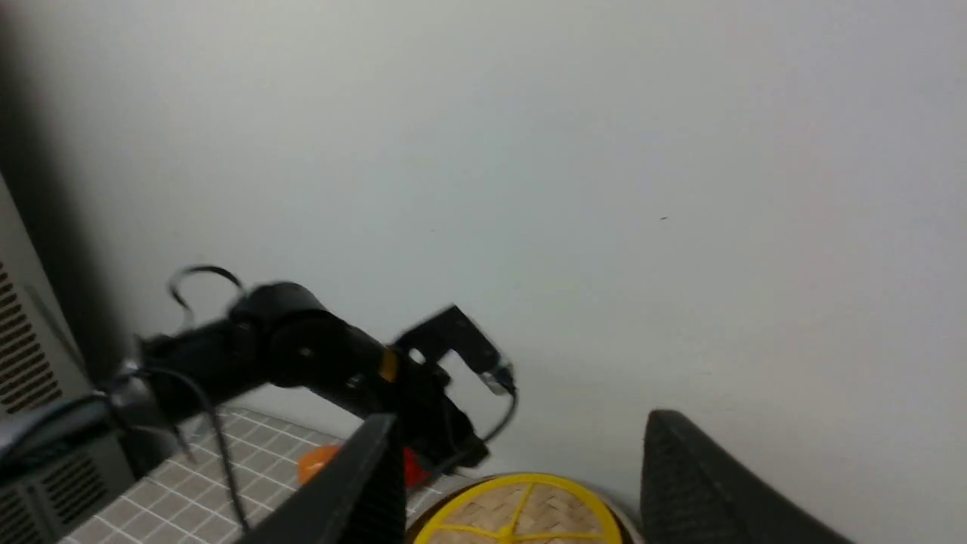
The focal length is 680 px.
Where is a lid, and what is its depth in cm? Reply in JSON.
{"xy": [522, 514], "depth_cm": 73.9}
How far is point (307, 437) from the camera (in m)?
1.063
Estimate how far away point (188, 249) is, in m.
1.030
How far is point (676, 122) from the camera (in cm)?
56.5
